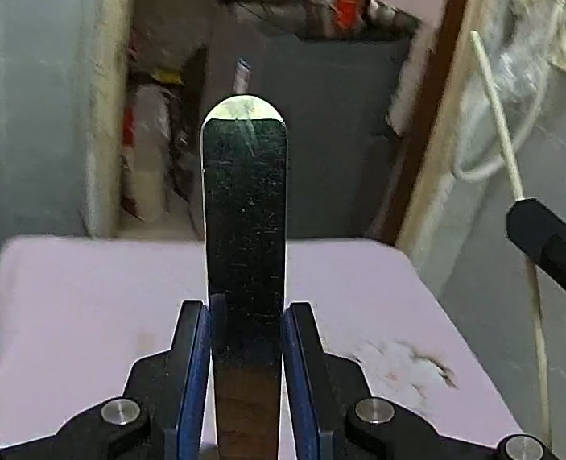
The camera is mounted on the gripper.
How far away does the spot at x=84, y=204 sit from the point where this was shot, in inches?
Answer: around 34.6 inches
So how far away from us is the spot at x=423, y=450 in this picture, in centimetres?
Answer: around 7.3 centimetres
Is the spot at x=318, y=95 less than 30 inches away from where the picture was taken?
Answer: no
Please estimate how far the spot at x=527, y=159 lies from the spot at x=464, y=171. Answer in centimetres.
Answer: around 14.3 centimetres
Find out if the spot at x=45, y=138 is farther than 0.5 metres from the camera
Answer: yes
